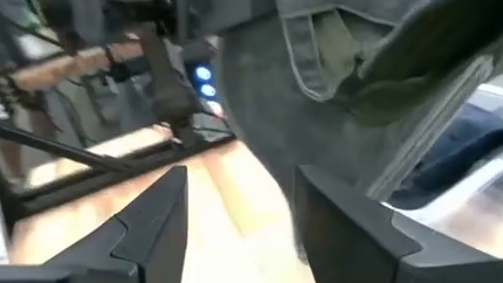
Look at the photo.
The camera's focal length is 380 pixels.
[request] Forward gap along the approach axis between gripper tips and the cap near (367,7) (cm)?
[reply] Roughly 10.4 cm.
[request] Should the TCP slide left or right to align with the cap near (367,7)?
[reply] Right, as far as I can tell.
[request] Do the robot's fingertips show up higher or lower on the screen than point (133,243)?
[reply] The robot's fingertips are higher in the photo.
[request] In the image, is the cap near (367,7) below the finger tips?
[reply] No.
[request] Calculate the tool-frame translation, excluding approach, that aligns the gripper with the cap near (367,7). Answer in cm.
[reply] Move 6.7 cm to the right and 4.2 cm up.
